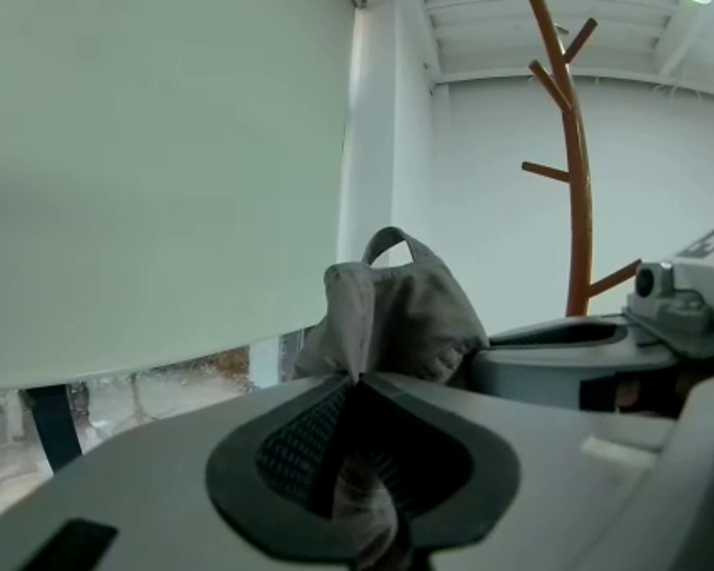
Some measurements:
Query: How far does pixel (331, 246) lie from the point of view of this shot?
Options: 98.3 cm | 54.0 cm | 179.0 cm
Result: 98.3 cm
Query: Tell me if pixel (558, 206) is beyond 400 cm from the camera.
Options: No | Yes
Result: No
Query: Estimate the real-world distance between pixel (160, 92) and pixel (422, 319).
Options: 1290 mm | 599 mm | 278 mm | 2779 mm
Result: 599 mm
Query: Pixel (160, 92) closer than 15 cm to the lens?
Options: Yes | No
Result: No
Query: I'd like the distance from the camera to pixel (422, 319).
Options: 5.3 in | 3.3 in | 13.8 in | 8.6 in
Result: 5.3 in
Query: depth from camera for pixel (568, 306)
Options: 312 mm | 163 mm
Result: 312 mm
